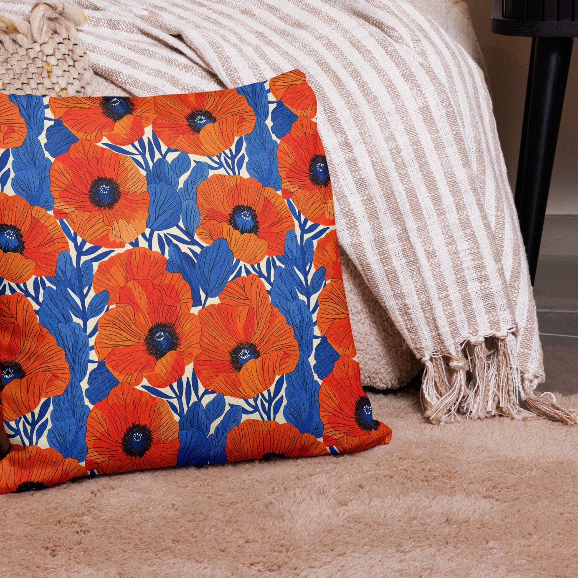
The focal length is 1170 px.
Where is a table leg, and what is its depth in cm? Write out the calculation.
Pixel: (539, 137)
Edge pixels: (531, 280), (551, 38)
Size in the image = √((551 - 531)² + (280 - 38)²) = 243 px
Real size ≈ 33.0 cm
Distance = focal length × real size / size in the image = 1170 × 33.0 / 243 = 158.9 cm
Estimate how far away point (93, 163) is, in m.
1.130
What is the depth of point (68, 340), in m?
1.099
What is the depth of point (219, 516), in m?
1.058
